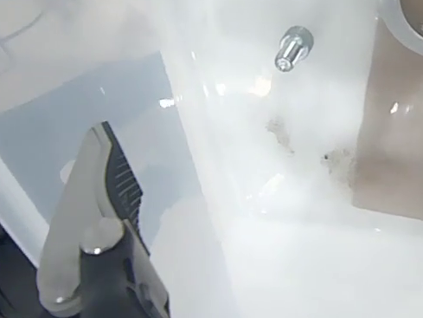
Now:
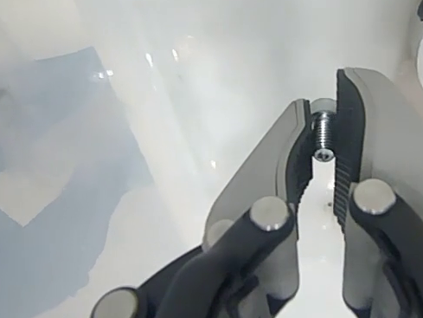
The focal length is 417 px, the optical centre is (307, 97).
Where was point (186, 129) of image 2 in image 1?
[204, 65]
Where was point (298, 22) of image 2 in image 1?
out of view
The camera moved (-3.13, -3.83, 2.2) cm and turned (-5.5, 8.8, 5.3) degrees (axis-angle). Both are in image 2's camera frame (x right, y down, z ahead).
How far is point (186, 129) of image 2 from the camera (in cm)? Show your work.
In image 1: (204, 65)
Lens distortion: small
With the camera's turn undone = (204, 65) rotated by (5.5, -8.8, -5.3) degrees = (127, 35)
Shift in y = 35 - 129 = -94 px
Pixels from centre = 35 - 97 = -62 px
Depth = (focal length · move down - pixels from centre · move ahead) / shift = (417 · (-3.83) - (-62) · 2.2) / (-94) = (-1597.11 - (-136.4)) / (-94) = -1460.71 / (-94) = 15.5 cm
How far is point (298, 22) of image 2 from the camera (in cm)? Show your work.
In image 1: out of view, so can't triangulate
Depth ≈ 12.4 cm
